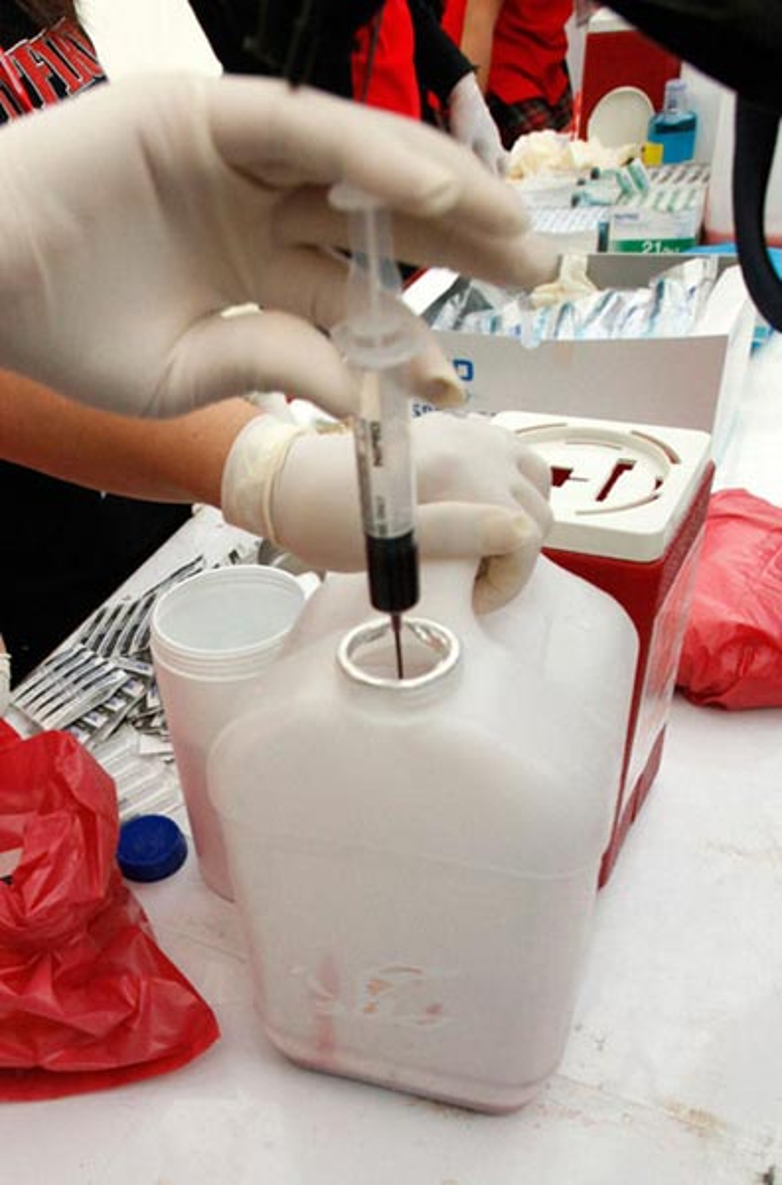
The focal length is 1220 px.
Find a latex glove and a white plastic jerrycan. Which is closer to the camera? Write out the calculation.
Latex glove: pixel (451, 496), depth ~ 59.5 cm
White plastic jerrycan: pixel (427, 832), depth ~ 50.2 cm
Comparison: 50.2 < 59.5
Answer: white plastic jerrycan
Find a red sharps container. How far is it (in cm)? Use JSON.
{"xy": [630, 557], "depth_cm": 59.9}
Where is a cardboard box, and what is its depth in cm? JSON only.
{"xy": [617, 364], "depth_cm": 96.1}
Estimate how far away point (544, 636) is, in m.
0.56
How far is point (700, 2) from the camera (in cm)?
42.8
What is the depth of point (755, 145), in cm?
53.3
